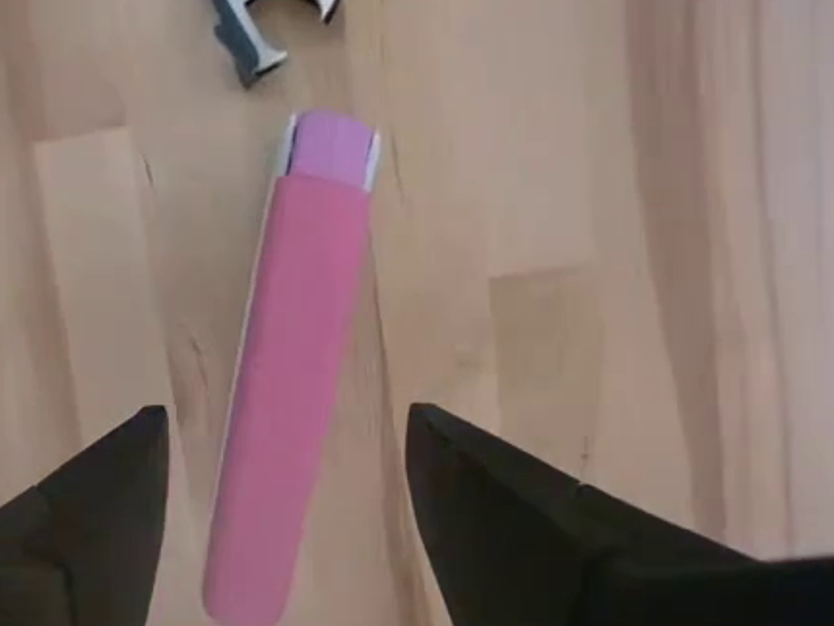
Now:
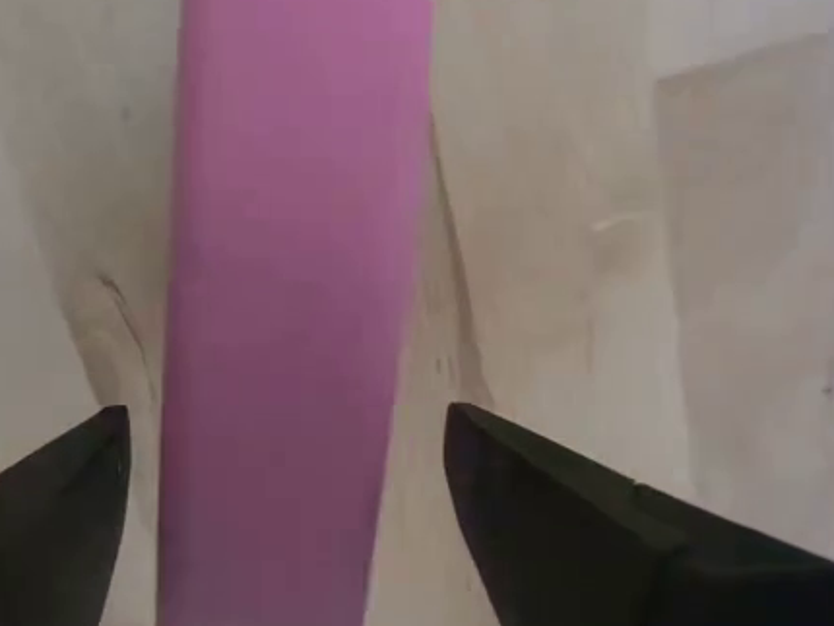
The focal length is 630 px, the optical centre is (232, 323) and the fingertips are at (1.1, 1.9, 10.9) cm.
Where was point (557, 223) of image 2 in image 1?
[437, 345]
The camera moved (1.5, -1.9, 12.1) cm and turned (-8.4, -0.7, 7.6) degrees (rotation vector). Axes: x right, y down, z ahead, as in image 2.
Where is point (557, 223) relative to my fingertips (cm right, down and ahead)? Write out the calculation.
Match in image 1: (437, 345)
Lens distortion: small
With the camera's turn undone = (437, 345) rotated by (8.4, 0.7, -7.6) degrees = (442, 224)
Disparity in x = 442 − 557 = -115 px
Pixels from centre = 442 − 232 = 210 px
Depth = (focal length × move right − pixels from centre × move ahead) / disparity = (630 × 1.5 − 210 × 12.1) / (-115) = (945 − 2541) / (-115) = -1596 / (-115) = 13.9 cm
Right of the camera = (x − centre x) × depth / focal length = (557 − 232) × 13.9 / 630 = 7.2 cm
Down from the camera = (y − centre y) × depth / focal length = (223 − 323) × 13.9 / 630 = -2.2 cm
Offset = (right, down, depth) − fingertips = (7.2, -2.2, 13.9) − (1.1, 1.9, 10.9) = (6.1, -4.1, 3.0) cm
If I closed now, would that point be between the fingertips? no
